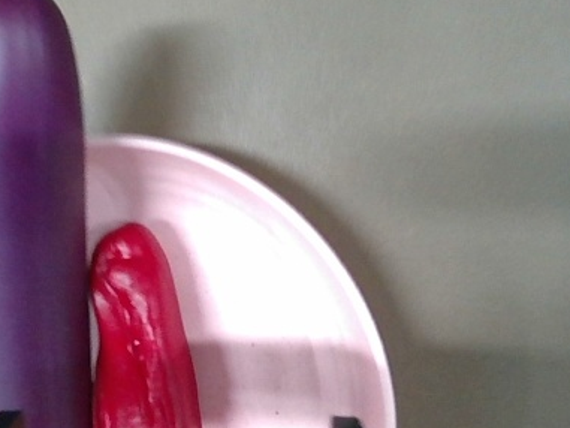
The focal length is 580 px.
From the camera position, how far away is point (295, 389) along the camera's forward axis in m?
0.213

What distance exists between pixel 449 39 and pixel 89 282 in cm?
14.7

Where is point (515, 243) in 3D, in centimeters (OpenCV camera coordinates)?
(7.6, 1.0, 20.2)

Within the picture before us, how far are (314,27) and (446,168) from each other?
0.066 metres

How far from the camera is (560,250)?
0.200 m

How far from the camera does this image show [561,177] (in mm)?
198

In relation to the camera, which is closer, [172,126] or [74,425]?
[74,425]

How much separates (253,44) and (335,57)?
0.030 meters

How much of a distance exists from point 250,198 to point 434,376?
0.299 ft

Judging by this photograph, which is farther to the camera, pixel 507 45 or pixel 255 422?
pixel 255 422

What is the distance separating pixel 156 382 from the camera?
19.6 cm

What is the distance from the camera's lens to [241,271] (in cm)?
21.1

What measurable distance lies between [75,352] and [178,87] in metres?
0.104

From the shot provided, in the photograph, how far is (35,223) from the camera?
0.552 feet

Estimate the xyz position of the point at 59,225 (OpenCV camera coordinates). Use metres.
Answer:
(-0.071, 0.003, 0.174)

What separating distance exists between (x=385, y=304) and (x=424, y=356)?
0.075ft

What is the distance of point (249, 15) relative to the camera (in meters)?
0.211

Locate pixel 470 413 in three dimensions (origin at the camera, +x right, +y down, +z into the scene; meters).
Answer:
(0.065, 0.070, 0.210)

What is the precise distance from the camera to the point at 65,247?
17.8cm

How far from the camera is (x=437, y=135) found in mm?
203

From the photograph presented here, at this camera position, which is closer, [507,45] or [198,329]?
[507,45]
